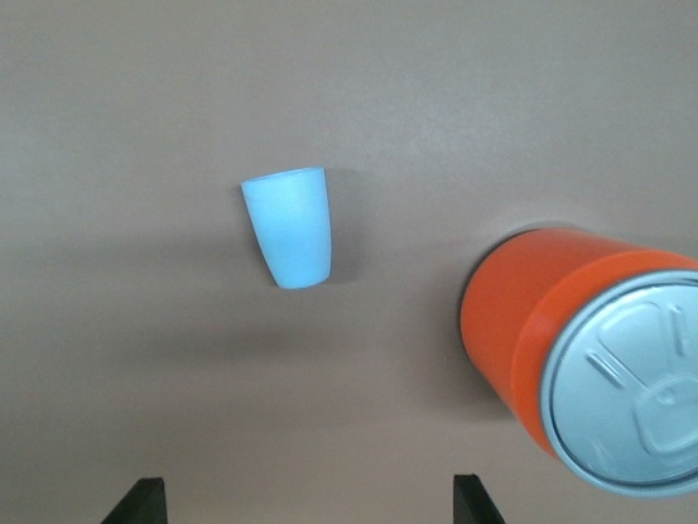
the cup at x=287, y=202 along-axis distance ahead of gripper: 272 millimeters
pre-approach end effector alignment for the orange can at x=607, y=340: 186 millimeters to the right; 18 millimeters up
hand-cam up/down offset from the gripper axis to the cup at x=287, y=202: 117 millimeters up
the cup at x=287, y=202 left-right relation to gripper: left
